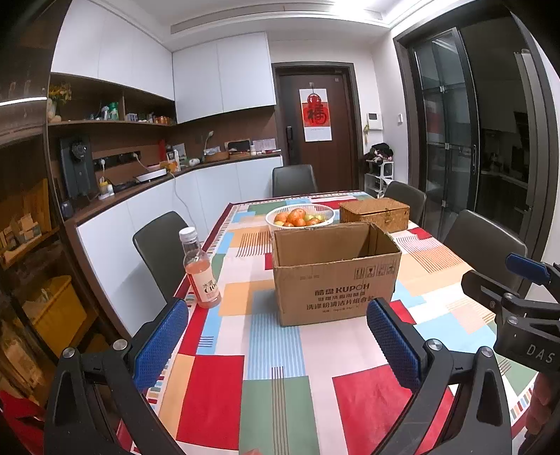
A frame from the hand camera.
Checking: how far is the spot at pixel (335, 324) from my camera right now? 0.395 m.
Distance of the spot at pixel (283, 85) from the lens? 2.193 m.
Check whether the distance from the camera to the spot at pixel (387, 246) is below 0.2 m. Nope.
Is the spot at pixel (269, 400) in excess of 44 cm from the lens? Nope.
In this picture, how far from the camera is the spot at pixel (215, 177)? 2.101 m.
